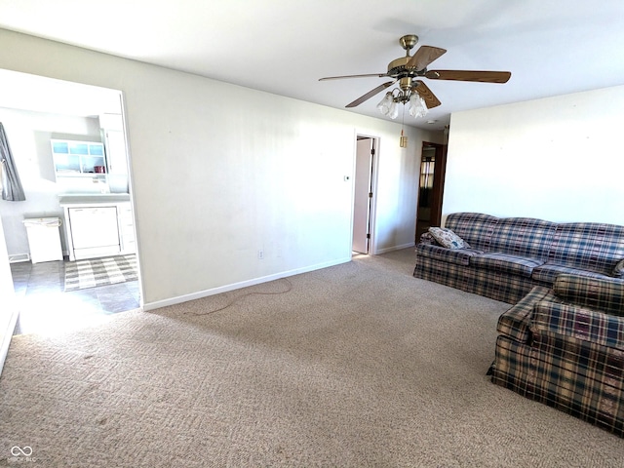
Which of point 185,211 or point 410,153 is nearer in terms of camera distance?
point 185,211

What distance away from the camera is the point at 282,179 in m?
3.97

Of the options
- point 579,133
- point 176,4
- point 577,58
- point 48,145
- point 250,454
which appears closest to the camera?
point 250,454

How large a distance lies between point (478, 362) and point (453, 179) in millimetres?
3214

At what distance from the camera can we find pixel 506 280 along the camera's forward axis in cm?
337

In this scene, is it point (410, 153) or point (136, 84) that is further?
point (410, 153)

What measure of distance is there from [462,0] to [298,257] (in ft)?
11.1

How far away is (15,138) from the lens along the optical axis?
177 inches

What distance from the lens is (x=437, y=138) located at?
20.9 feet

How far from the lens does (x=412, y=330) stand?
276cm

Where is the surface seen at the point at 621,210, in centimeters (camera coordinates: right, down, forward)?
(353, -27, 328)

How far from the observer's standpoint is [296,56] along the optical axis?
2.54 meters

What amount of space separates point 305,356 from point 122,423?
1232 mm

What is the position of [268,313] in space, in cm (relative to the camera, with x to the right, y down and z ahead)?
(-46, 84, 306)

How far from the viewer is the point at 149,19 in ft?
6.50

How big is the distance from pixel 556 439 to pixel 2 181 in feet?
22.9

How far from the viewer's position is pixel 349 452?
1.49 metres

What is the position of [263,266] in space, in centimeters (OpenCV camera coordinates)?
(-67, 45, 397)

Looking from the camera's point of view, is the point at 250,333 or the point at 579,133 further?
the point at 579,133

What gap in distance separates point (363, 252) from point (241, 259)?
109 inches

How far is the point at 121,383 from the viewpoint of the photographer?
1961 millimetres

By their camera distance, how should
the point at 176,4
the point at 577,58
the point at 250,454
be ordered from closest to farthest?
the point at 250,454 → the point at 176,4 → the point at 577,58

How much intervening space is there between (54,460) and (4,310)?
1696 mm
